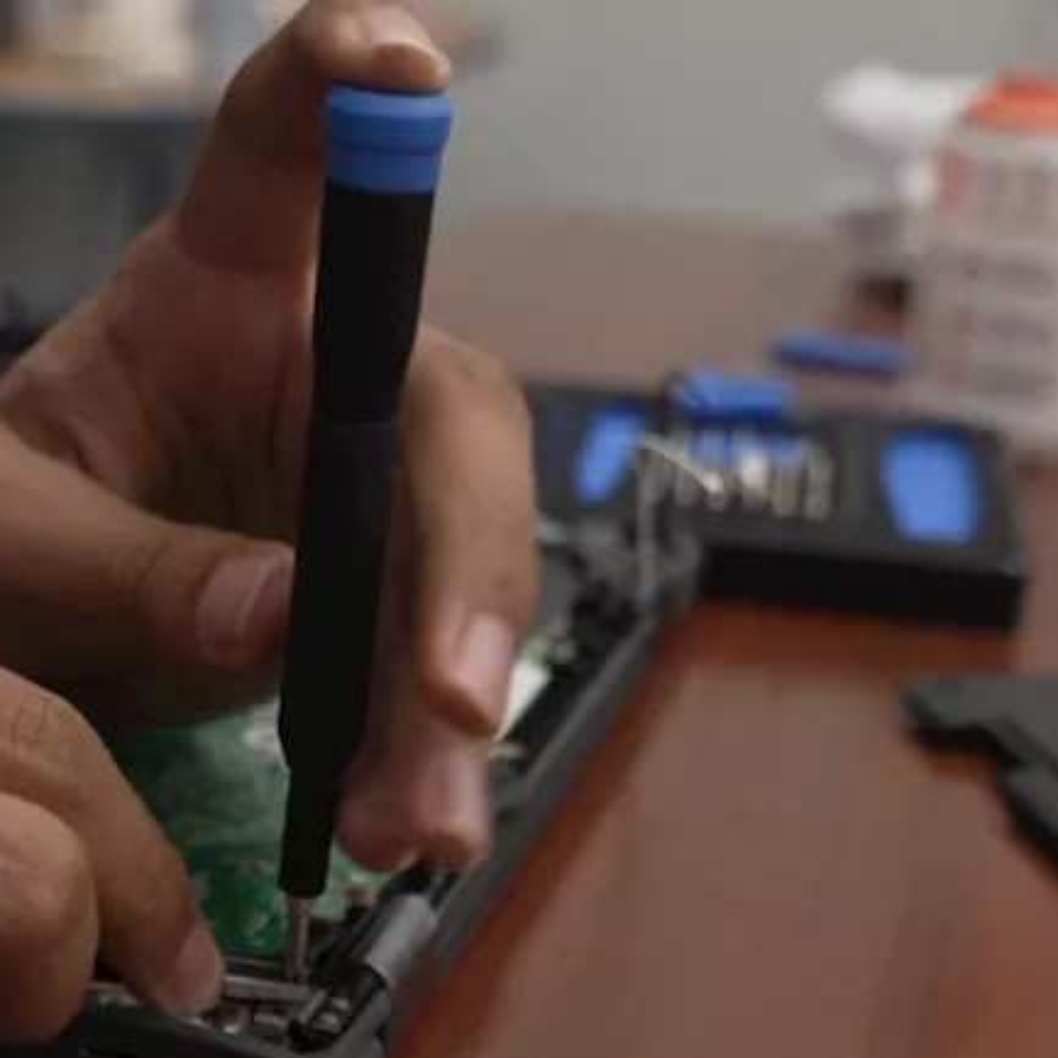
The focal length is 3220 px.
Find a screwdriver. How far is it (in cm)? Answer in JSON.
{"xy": [353, 455], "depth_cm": 54.4}
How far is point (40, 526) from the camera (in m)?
0.681
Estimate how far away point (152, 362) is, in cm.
73.3
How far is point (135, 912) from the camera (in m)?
0.548
